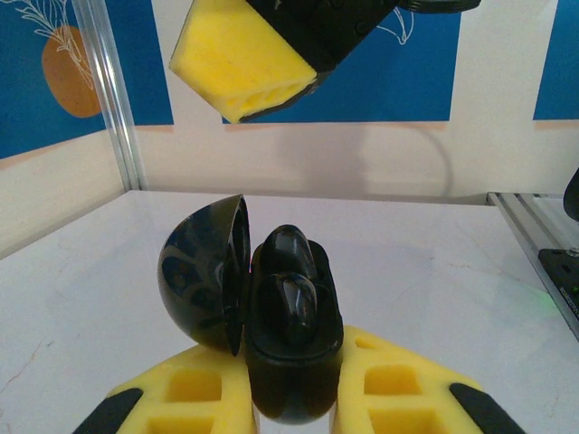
Is it the earbud at 294,293 or the point at 406,124 that's farther from the camera?
point at 406,124
Is it the black charging case at 296,339 or the point at 32,298 that's farther from the camera?
point at 32,298
Is it the point at 334,29 or the point at 462,347 that's farther from the camera?
point at 462,347
Is it the point at 246,276 or the point at 6,133 that's farther from the camera?
point at 6,133
